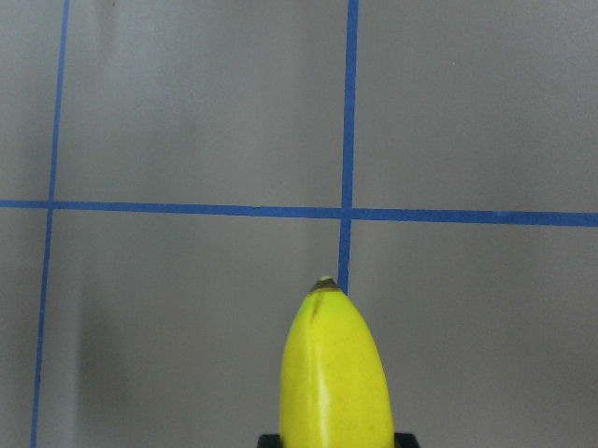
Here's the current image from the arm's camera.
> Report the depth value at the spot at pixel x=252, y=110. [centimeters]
43.4
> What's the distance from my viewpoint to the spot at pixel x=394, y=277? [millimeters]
367
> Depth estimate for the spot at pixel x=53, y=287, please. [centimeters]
54.6
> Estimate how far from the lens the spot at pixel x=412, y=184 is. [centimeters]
36.5
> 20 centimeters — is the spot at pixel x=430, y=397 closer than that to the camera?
Nope.
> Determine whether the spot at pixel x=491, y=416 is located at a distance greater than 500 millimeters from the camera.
Nope.
